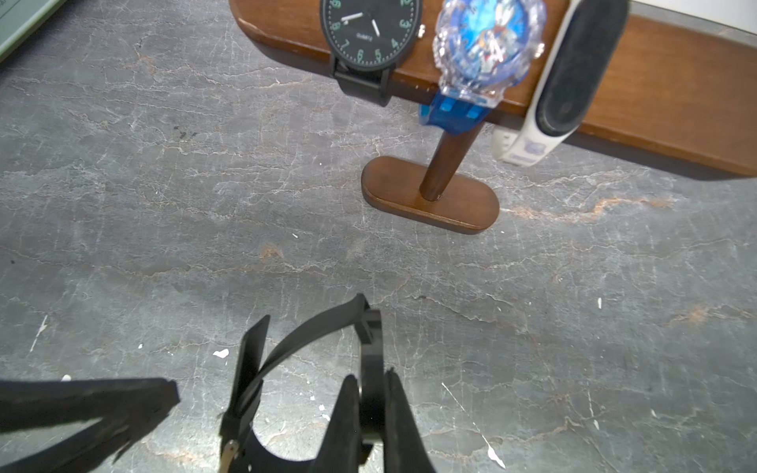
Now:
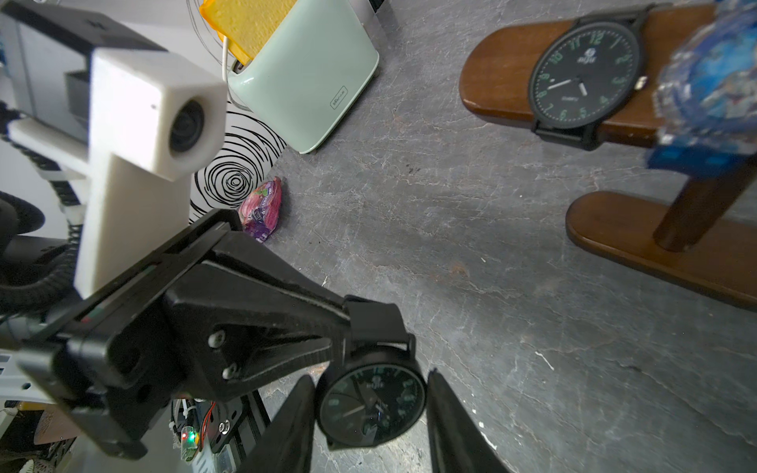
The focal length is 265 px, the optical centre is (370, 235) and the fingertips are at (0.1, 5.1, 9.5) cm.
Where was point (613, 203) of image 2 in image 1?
[393, 166]
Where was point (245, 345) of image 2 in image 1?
out of view
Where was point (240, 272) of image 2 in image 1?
out of view
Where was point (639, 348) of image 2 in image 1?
[422, 280]
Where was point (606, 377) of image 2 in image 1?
[407, 312]
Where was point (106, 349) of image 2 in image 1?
out of view
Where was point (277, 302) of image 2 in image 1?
out of view
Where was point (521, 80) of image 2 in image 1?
[310, 6]
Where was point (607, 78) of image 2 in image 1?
[395, 20]
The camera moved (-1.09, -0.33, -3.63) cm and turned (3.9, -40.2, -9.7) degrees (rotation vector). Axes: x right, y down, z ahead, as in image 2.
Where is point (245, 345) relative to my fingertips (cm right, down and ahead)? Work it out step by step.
In image 1: out of view, so can't triangulate
Depth ≈ 13.3 cm
Right of the camera ≈ -6.3 cm
Down from the camera ≈ 5.1 cm
Offset = (right, down, depth) - fingertips = (-6.3, 5.1, 13.3) - (0.1, 5.1, 9.5) = (-6.4, 0.0, 3.8) cm
Between the fingers? no
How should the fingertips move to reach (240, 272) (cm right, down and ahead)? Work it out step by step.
In image 1: out of view, so can't triangulate
Depth ≈ 12.4 cm
Right of the camera = (x - centre x) × depth / focal length = (240 - 370) × 12.4 / 265 = -6.1 cm
Down from the camera = (y - centre y) × depth / focal length = (272 - 235) × 12.4 / 265 = 1.7 cm
Offset = (right, down, depth) - fingertips = (-6.1, 1.7, 12.4) - (0.1, 5.1, 9.5) = (-6.2, -3.4, 2.9) cm
Between the fingers? no
